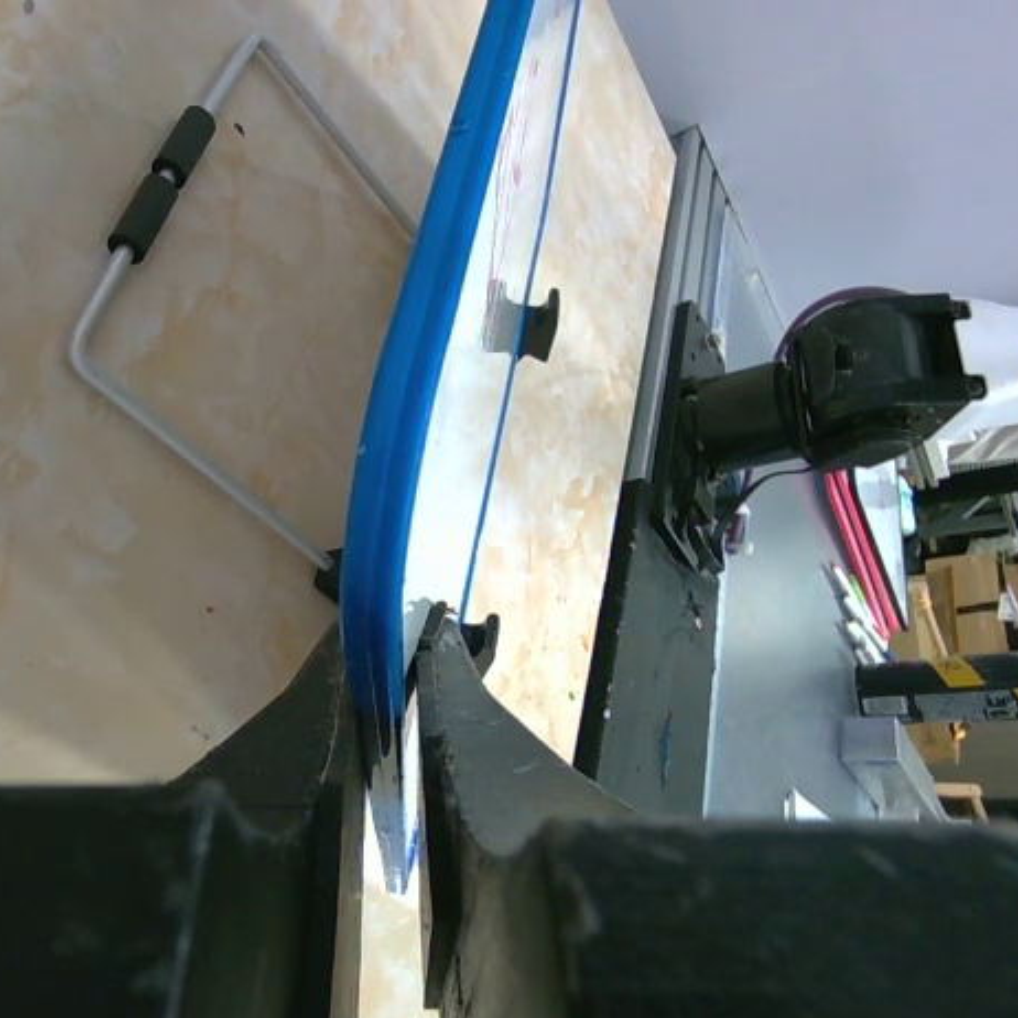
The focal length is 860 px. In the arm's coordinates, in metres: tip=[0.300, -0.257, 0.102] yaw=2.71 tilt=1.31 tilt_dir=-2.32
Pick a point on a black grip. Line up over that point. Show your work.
Black grip: pixel (188, 142)
Going straight down, the gripper lands at: (105, 683)
Gap right in the picture ≈ 0.004 m
Gap up in the picture ≈ 0.156 m
Picture right, in the arm's axes = (cos(yaw), sin(yaw)) = (cos(2.71), sin(2.71)) = (-0.908, 0.418)
Picture up, in the arm's axes = (-sin(yaw), cos(yaw)) = (-0.418, -0.908)
Move = gap right * picture right + gap up * picture up = 0.004 * (-0.908, 0.418) + 0.156 * (-0.418, -0.908) = (-0.069, -0.140) m
Target = tip + move = (0.300, -0.257) + (-0.069, -0.140) = (0.231, -0.397) m
Length of the move = sqrt((-0.069)^2 + (-0.140)^2) = 0.156 m
Lined up before the move (within 0.02 m)? 0.156 >= 0.02, so no
